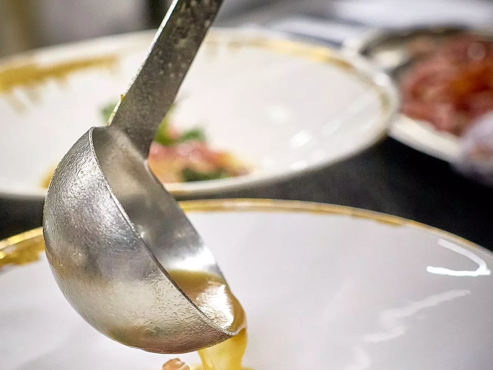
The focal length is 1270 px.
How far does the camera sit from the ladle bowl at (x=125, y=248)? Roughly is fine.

47cm

